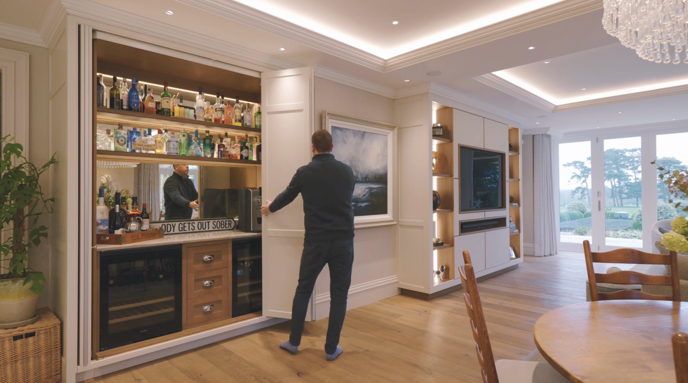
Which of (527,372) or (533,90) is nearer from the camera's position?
(527,372)

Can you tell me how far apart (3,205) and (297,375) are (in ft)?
7.35

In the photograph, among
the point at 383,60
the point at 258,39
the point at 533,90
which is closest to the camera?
the point at 258,39

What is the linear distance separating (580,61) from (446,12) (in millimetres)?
2133

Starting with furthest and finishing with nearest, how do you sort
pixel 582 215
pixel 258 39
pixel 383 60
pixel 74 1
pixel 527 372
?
pixel 582 215, pixel 383 60, pixel 258 39, pixel 74 1, pixel 527 372

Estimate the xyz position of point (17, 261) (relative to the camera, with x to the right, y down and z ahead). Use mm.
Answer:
(-2206, 473, 2447)

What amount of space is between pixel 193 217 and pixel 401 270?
2475 millimetres

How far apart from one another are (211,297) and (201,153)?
1.30 metres

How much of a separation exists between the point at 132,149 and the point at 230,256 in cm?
120

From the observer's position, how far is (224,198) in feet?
11.9

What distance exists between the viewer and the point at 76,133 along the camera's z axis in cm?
238

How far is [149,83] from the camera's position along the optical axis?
3238 mm

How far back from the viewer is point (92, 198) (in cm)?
246

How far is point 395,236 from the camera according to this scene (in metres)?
4.50

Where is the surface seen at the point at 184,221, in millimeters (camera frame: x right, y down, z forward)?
(-1452, 273, 3307)

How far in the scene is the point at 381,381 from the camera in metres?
2.39

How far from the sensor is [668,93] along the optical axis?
4.95m

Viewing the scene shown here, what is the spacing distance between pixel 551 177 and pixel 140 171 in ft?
24.2

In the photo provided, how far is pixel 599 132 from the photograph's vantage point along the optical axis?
7516 millimetres

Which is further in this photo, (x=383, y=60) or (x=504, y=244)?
(x=504, y=244)

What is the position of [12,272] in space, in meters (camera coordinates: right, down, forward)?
(-2.27, 0.56, 2.48)

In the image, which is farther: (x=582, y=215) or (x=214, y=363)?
(x=582, y=215)

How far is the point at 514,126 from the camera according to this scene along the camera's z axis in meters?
6.12
